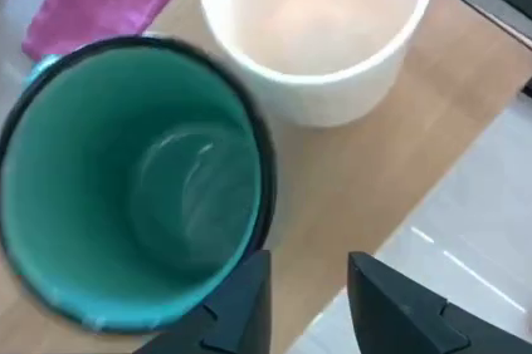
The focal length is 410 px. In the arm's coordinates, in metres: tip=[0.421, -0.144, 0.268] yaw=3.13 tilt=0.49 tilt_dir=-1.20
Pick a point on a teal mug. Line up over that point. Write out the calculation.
Teal mug: pixel (132, 212)
Where the gripper would land: (351, 248)
Offset right in the picture ≈ -0.113 m
Offset up in the picture ≈ 0.022 m
Picture right, in the arm's axes = (cos(yaw), sin(yaw)) = (cos(3.13), sin(3.13)) = (-1.000, 0.012)
Picture up, in the arm's axes = (-sin(yaw), cos(yaw)) = (-0.012, -1.000)
Move = offset right × picture right + offset up × picture up = -0.113 × (-1.000, 0.012) + 0.022 × (-0.012, -1.000) = (0.113, -0.023) m
Target = tip + move = (0.421, -0.144) + (0.113, -0.023) = (0.534, -0.167) m
Distance to move = √(0.113² + (-0.023)²) = 0.115 m
Lined up already (within 0.02 m)? 0.115 ≥ 0.02, so no
